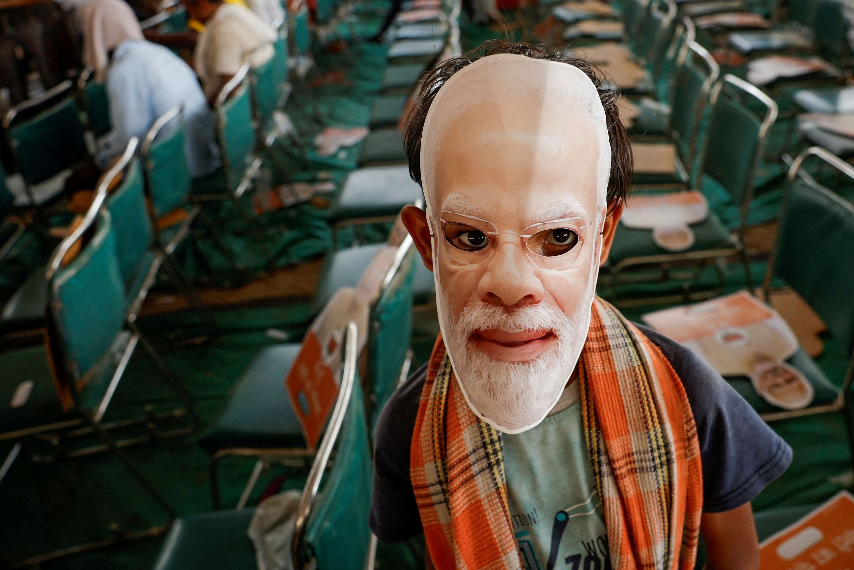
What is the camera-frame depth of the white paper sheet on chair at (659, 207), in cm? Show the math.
Edge pixels: (621, 217), (708, 208)
Real size across the line of sight ≈ 29.5 cm
Size in the image = sqrt((708 - 621)^2 + (217 - 208)^2) = 87 px
Focal length ≈ 640 px
Distance = focal length * real size / size in the image = 640 * 29.5 / 87 = 217.0 cm
